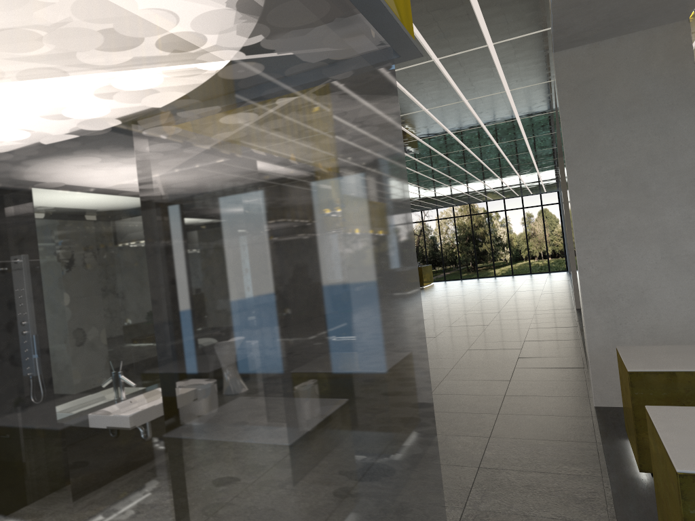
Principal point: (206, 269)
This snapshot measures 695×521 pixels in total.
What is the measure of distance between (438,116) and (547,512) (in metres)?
11.2

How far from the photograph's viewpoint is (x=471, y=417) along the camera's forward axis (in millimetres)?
8807

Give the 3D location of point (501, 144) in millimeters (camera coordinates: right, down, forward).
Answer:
(10031, -4226, 19656)

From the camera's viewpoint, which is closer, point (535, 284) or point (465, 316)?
point (465, 316)

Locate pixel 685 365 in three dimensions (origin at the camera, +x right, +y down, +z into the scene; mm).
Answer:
(4838, 979, 5863)

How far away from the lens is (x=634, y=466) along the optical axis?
6351 millimetres

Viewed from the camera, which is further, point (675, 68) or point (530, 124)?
point (530, 124)

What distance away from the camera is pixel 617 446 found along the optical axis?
7.00 meters

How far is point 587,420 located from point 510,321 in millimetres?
11899

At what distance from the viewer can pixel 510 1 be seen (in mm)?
8017

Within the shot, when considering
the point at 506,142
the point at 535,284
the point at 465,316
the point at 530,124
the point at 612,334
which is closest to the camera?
the point at 612,334

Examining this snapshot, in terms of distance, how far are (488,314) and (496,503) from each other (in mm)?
17456

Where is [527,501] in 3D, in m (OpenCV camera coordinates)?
(3.19, 2.32, 5.77)

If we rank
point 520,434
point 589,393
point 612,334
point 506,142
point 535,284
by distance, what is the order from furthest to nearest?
point 535,284
point 506,142
point 589,393
point 612,334
point 520,434

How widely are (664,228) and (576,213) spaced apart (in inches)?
42.3

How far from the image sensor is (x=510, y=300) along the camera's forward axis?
25.6 metres

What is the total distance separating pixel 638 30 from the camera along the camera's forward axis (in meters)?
8.17

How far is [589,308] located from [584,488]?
12.2 feet

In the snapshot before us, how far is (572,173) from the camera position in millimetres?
8699

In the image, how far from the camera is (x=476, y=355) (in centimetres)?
1370

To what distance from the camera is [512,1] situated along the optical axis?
802cm

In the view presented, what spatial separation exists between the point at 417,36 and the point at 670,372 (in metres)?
5.85

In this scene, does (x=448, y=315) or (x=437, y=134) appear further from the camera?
(x=448, y=315)
